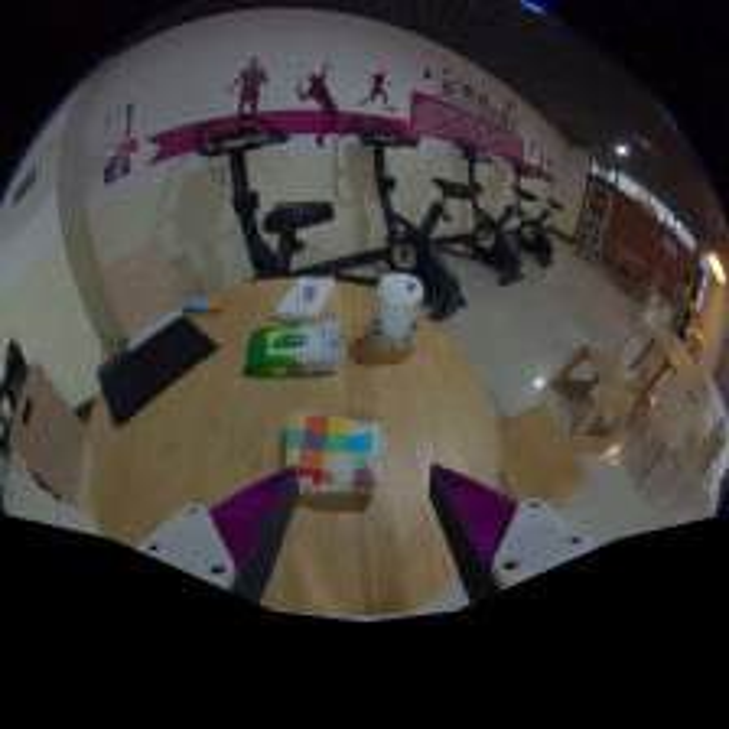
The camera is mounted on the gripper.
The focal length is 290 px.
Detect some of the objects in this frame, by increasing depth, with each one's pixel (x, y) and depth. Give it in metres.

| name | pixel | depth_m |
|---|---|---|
| colorful checkered tissue pack | [330, 450] | 0.387 |
| black laptop | [131, 379] | 0.494 |
| white paper cup | [398, 294] | 0.520 |
| green wet wipes pack | [310, 346] | 0.559 |
| blue and orange object | [193, 304] | 0.696 |
| white box | [304, 301] | 0.703 |
| wooden stool | [538, 457] | 0.805 |
| black exercise bike | [489, 242] | 2.755 |

